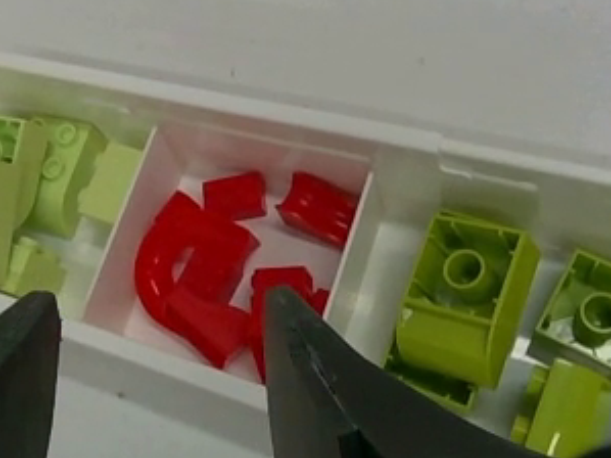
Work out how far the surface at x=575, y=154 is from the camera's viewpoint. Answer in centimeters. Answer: 31.5 cm.
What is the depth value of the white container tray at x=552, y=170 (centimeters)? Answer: 25.3 cm.
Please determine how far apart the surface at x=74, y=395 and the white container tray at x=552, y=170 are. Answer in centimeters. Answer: 20.0 cm.
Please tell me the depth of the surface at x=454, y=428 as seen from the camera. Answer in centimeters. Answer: 8.6 cm.
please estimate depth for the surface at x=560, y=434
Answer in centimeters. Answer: 24.1 cm.
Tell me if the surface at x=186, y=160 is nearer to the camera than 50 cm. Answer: Yes.
